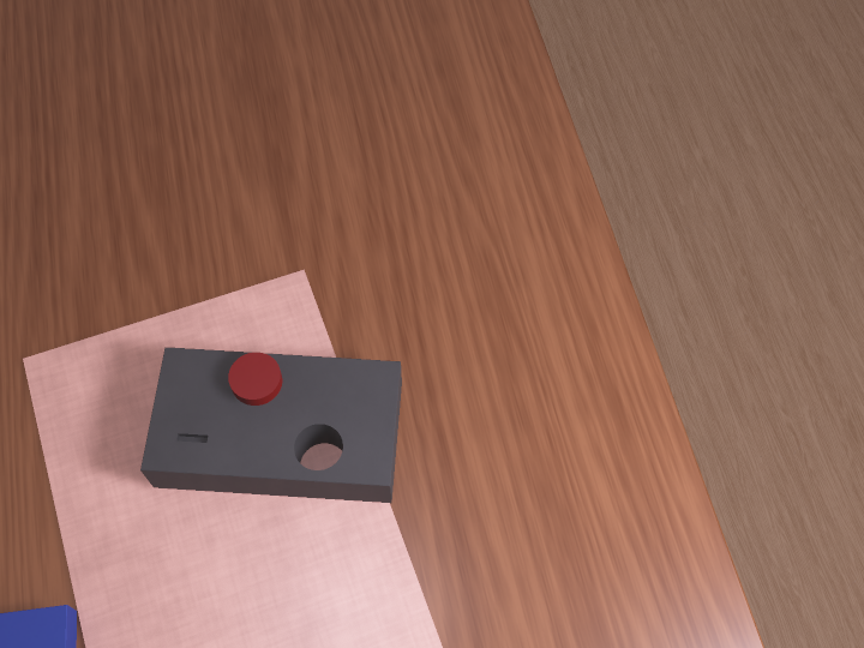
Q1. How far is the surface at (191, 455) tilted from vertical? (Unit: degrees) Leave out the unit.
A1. 90

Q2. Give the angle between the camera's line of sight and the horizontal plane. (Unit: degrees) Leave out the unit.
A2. 63

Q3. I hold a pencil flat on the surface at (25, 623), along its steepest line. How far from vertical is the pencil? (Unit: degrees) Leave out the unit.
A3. 90

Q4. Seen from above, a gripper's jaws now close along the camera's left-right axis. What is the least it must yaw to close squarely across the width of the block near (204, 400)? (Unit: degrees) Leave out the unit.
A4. 87

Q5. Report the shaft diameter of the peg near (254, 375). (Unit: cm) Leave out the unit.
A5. 4

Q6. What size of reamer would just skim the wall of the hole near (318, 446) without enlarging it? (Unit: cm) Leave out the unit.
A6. 4

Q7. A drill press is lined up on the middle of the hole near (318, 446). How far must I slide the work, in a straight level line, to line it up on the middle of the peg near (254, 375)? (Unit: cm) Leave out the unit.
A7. 8

